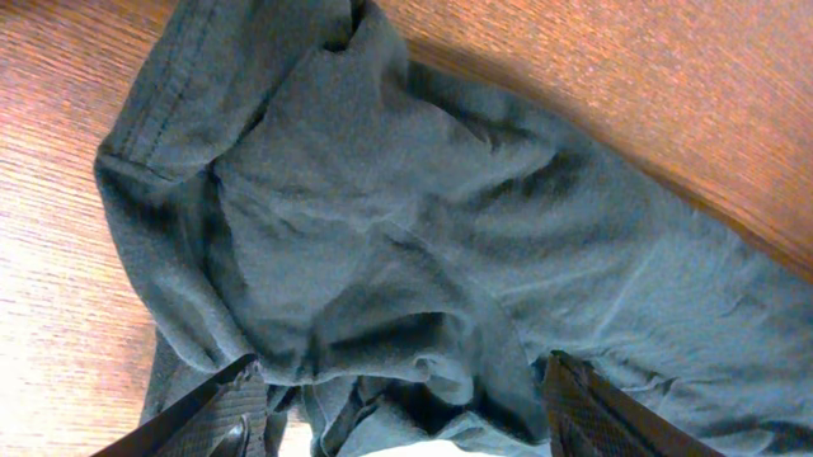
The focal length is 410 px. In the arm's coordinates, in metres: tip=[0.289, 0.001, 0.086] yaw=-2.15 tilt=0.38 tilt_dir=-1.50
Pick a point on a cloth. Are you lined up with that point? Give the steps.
Cloth: pixel (382, 230)
Spot straight below the gripper: (343, 262)
Offset right in the picture ≈ 0.017 m
Offset up in the picture ≈ 0.014 m
Picture right, in the arm's axes = (cos(yaw), sin(yaw)) = (cos(-2.15), sin(-2.15)) = (-0.547, -0.837)
Picture up, in the arm's axes = (-sin(yaw), cos(yaw)) = (0.837, -0.547)
Move = offset right * picture right + offset up * picture up = 0.017 * (-0.547, -0.837) + 0.014 * (0.837, -0.547) = (0.002, -0.022) m
Target = tip + move = (0.289, 0.001) + (0.002, -0.022) = (0.291, -0.021) m
Length of the move = sqrt(0.002^2 + (-0.022)^2) = 0.022 m
Lined up (within 0.02 m)? 0.022 >= 0.02, so no
